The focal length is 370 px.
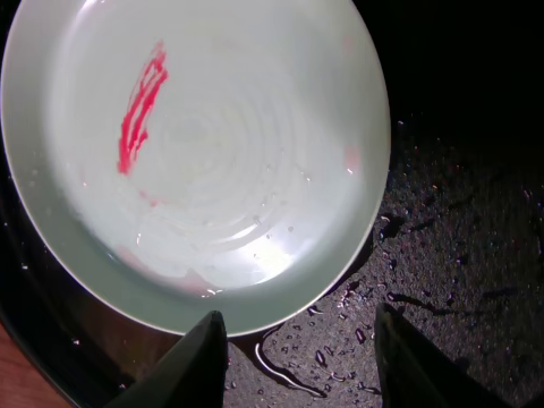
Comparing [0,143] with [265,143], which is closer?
[265,143]

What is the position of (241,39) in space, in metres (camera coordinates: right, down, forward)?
(-0.013, -0.070, 0.157)

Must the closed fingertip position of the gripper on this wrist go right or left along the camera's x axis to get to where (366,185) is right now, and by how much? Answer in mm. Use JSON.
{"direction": "right", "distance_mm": 36}

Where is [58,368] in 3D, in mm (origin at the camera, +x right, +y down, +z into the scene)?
(-127, 99, 225)

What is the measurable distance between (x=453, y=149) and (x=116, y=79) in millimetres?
158

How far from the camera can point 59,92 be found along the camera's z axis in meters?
0.19

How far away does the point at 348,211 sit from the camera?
159 millimetres

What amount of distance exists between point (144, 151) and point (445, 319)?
16.3 cm

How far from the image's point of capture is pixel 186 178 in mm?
182

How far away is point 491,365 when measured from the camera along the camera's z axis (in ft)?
0.53

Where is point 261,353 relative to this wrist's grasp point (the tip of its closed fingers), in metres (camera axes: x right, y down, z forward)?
(-0.010, 0.044, 0.099)

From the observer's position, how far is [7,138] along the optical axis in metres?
0.19

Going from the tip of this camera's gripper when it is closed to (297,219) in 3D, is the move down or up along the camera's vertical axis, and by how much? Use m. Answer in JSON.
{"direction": "up", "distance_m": 0.027}

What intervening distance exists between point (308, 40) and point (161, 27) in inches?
2.66

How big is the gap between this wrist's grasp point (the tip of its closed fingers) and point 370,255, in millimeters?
82

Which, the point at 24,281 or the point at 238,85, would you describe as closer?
the point at 238,85

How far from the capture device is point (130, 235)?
0.20m

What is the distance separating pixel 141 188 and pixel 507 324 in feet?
0.60

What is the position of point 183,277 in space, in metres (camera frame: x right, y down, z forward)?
(-0.046, 0.038, 0.196)

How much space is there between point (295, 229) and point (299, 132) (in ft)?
0.15

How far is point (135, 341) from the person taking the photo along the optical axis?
0.22 m

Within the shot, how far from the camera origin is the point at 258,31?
0.506ft

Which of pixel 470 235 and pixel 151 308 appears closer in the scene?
pixel 470 235

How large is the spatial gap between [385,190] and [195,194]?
90 millimetres

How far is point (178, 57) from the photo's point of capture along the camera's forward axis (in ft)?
0.55
